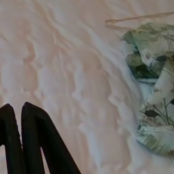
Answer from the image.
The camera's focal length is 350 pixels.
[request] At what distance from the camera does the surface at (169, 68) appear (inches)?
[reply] 23.3 in
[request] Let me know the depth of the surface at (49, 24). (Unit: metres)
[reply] 0.701 m
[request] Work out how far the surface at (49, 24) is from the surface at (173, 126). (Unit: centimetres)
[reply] 31.2 cm
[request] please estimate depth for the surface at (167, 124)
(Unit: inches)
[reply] 21.3 in
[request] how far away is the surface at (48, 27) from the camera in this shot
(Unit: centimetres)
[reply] 69.4 cm
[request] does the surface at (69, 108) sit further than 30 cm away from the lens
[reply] Yes
